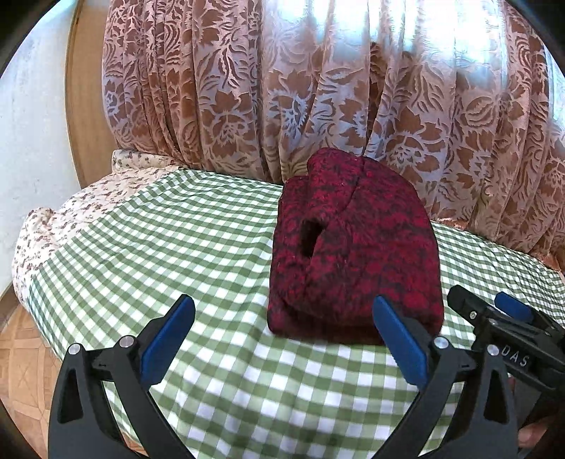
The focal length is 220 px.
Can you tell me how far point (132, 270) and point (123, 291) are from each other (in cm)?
4.6

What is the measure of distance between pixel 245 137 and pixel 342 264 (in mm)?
447

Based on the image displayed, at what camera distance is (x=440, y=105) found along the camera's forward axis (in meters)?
0.303

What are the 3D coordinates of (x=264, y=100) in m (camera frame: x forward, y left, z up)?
(0.422, 0.040, 0.305)

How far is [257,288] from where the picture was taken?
0.879 ft

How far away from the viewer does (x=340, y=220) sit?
201 mm

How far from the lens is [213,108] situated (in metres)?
0.452

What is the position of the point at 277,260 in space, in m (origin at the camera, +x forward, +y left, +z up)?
(0.228, 0.005, -0.026)

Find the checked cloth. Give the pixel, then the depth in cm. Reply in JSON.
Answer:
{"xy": [177, 247], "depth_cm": 34.9}

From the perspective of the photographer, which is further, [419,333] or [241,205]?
[241,205]

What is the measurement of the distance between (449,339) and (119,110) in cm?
101.9

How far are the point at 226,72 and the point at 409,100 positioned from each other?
413 millimetres

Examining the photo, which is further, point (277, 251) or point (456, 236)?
point (456, 236)

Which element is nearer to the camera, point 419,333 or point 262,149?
point 419,333

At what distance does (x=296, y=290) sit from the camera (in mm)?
179

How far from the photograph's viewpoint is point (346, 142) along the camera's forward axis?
44.0 cm

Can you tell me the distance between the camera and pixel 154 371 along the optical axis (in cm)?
6.0

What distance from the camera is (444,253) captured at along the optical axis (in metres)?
0.354
